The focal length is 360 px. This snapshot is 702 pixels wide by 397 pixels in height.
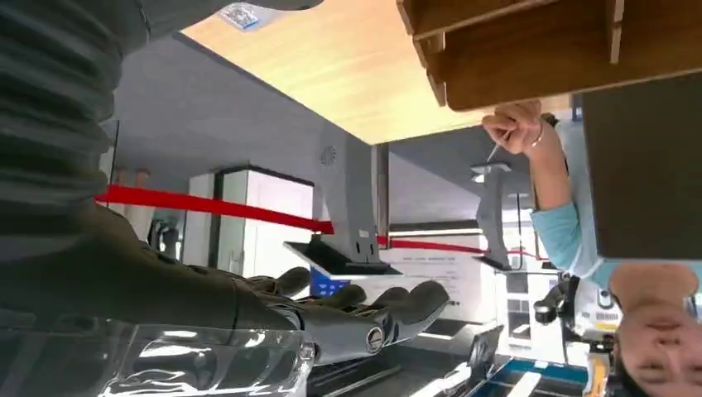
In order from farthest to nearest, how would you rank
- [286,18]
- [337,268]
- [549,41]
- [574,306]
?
[574,306]
[337,268]
[286,18]
[549,41]

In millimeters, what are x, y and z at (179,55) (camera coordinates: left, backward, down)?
(829, -1710, -705)

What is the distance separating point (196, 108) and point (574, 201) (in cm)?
217.6

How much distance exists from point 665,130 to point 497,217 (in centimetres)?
337.7

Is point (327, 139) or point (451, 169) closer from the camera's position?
point (327, 139)

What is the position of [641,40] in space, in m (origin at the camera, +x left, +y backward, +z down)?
(-0.163, -0.199, -0.091)

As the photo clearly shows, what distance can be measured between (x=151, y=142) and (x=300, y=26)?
9.711ft

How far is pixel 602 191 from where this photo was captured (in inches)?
10.68

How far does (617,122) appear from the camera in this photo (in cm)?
29.3

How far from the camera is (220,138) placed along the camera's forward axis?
280.4 centimetres

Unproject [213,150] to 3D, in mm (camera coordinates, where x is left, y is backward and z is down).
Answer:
(1185, -3062, -439)

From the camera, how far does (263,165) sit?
3.48 metres

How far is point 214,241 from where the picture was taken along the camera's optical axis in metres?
3.63

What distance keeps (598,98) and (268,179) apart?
3.52m

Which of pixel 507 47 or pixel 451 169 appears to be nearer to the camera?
pixel 507 47

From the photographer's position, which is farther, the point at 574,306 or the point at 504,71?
the point at 574,306

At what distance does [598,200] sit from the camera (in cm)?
26.9

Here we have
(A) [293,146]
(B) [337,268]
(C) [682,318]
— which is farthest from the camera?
(A) [293,146]

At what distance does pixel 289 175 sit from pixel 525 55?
369.8 cm

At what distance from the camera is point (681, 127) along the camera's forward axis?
10.57 inches

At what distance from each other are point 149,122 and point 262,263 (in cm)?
162.7

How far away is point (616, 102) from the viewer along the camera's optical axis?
0.30 m

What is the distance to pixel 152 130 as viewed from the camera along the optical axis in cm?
261.0
